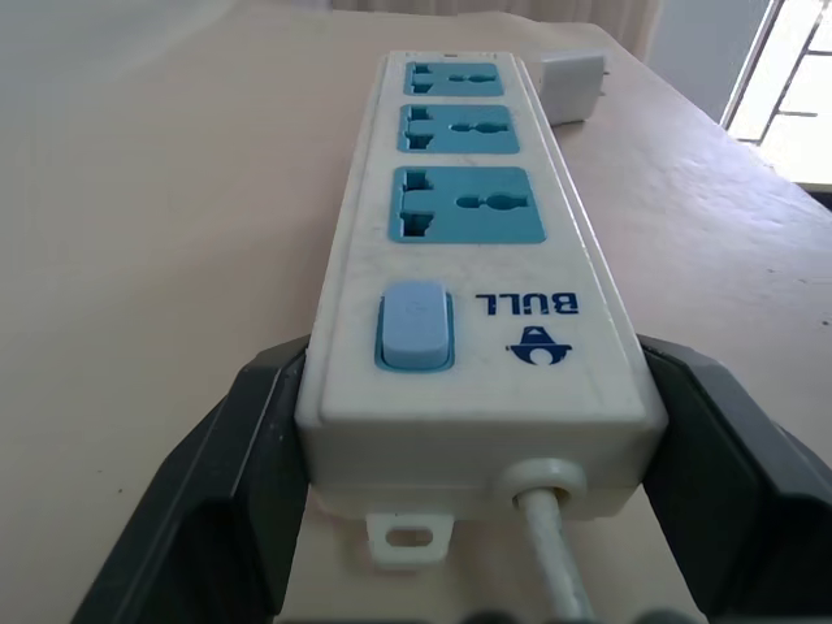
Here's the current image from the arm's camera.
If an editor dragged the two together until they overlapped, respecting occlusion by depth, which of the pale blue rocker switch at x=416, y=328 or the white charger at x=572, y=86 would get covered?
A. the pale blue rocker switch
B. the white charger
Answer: B
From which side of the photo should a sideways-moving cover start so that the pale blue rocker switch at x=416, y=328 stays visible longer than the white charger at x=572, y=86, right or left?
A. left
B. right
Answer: B
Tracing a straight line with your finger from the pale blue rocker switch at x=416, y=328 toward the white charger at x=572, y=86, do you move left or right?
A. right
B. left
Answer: A
